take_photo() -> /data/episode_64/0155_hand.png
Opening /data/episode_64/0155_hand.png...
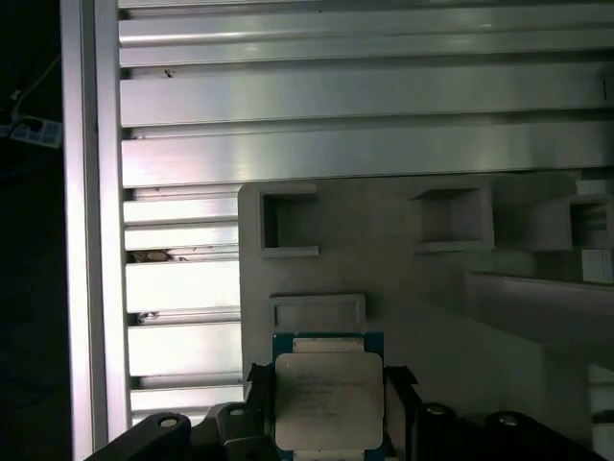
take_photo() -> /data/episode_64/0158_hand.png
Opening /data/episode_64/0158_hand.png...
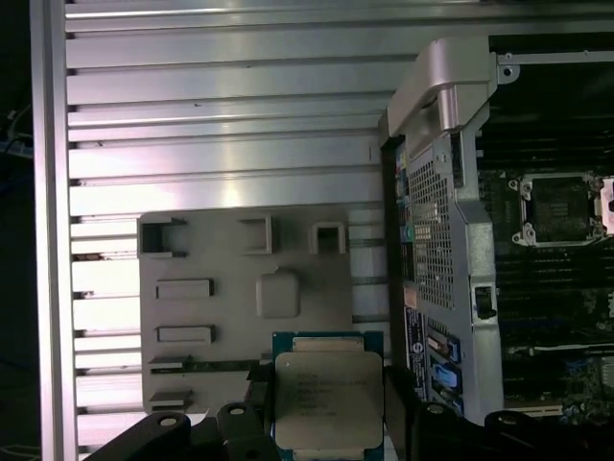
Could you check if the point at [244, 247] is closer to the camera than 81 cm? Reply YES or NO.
YES
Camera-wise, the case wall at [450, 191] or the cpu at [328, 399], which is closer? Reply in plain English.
Between the case wall at [450, 191] and the cpu at [328, 399], the one that comes first in depth is the cpu.
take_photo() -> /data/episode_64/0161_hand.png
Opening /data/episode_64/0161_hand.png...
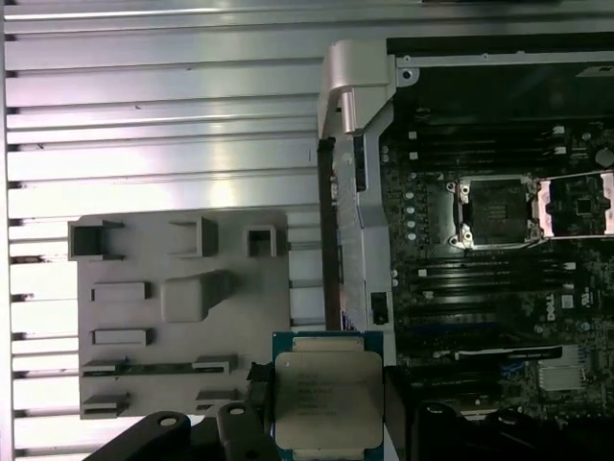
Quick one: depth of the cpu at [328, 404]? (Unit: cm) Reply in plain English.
As far as I can tell, the cpu at [328, 404] is 14.5 cm from the camera.
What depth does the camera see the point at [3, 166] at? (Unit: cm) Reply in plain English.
The z-distance from the camera to the point at [3, 166] is 39.9 cm.
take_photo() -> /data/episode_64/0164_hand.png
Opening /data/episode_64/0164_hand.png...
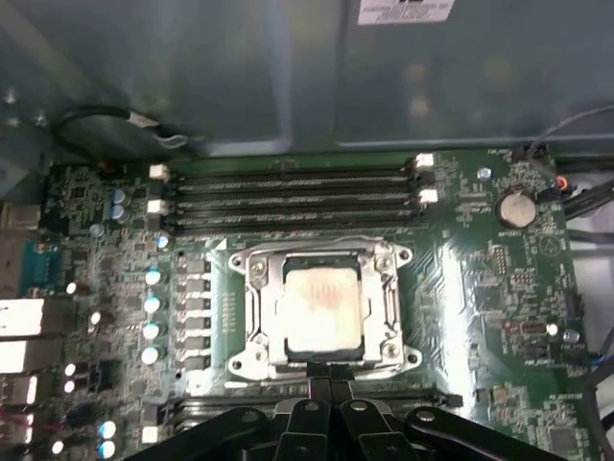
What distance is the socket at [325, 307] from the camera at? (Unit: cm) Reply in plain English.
In camera coordinates, the socket at [325, 307] has a depth of 20.5 cm.
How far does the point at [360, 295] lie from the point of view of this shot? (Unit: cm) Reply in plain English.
The depth of the point at [360, 295] is 20.7 cm.
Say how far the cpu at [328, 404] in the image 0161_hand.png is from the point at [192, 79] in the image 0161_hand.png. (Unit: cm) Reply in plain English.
The cpu at [328, 404] in the image 0161_hand.png and the point at [192, 79] in the image 0161_hand.png are 37.2 cm apart.
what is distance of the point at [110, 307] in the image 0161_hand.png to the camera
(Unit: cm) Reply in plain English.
The camera depth at the point at [110, 307] in the image 0161_hand.png is 38.7 cm.
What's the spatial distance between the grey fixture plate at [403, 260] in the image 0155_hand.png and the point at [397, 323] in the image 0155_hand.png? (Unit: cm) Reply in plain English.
Between the grey fixture plate at [403, 260] in the image 0155_hand.png and the point at [397, 323] in the image 0155_hand.png, the distance is 4.0 cm.
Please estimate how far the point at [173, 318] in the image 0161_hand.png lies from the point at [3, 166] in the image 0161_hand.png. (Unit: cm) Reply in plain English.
The distance separating the point at [173, 318] in the image 0161_hand.png and the point at [3, 166] in the image 0161_hand.png is roughly 30.4 cm.
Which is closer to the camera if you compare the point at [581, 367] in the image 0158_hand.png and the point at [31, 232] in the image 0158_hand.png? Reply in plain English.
Of the point at [581, 367] in the image 0158_hand.png and the point at [31, 232] in the image 0158_hand.png, the one in front from the camera's view is the point at [581, 367] in the image 0158_hand.png.
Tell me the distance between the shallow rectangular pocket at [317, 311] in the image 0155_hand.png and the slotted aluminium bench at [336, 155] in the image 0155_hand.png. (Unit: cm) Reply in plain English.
From the shallow rectangular pocket at [317, 311] in the image 0155_hand.png to the slotted aluminium bench at [336, 155] in the image 0155_hand.png it is 10.0 cm.
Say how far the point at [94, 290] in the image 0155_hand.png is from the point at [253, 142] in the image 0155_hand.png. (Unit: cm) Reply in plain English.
The real-world distance between the point at [94, 290] in the image 0155_hand.png and the point at [253, 142] in the image 0155_hand.png is approximately 13.9 cm.
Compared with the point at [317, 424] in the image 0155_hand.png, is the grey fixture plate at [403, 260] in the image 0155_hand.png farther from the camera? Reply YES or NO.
YES
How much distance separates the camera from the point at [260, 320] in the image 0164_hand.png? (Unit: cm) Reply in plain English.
In camera coordinates, the point at [260, 320] in the image 0164_hand.png has a depth of 20.7 cm.
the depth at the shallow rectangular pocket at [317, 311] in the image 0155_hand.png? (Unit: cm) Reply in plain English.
From where the picture was taken, the shallow rectangular pocket at [317, 311] in the image 0155_hand.png is about 22.4 cm away.
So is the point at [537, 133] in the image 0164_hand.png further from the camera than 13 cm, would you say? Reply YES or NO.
YES
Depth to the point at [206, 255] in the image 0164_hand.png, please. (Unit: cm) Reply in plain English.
The range from the camera to the point at [206, 255] in the image 0164_hand.png is 21.9 cm.
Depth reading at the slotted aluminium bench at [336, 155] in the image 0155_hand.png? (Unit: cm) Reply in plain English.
The camera is separated from the slotted aluminium bench at [336, 155] in the image 0155_hand.png by 24.5 cm.
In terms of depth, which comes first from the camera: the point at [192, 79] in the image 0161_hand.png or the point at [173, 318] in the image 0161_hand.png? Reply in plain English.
Of the point at [173, 318] in the image 0161_hand.png and the point at [192, 79] in the image 0161_hand.png, the one nearer the lens is the point at [173, 318] in the image 0161_hand.png.
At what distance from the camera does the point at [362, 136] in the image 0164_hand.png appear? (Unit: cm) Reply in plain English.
As far as I can tell, the point at [362, 136] in the image 0164_hand.png is 21.6 cm from the camera.
